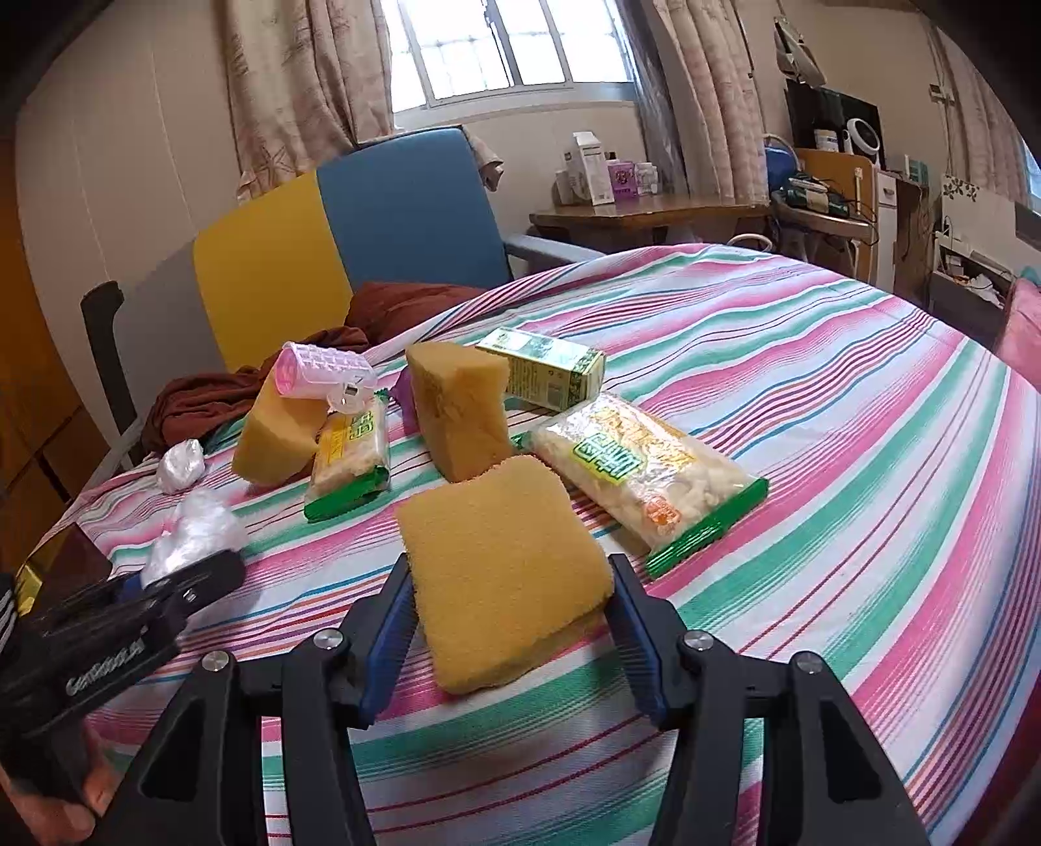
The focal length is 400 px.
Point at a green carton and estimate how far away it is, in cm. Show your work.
Location: (540, 371)
Edges: (530, 404), (545, 336)
Span in the image = √((545 − 530)² + (404 − 336)²) = 70 px
Real span ≈ 4.1 cm
Depth = focal length × real span ÷ span in the image = 400 × 4.1 ÷ 70 = 23.4 cm
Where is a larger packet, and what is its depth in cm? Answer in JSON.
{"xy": [645, 476], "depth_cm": 14.5}
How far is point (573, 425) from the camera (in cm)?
18.7
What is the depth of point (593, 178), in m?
0.892
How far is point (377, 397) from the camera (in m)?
0.272
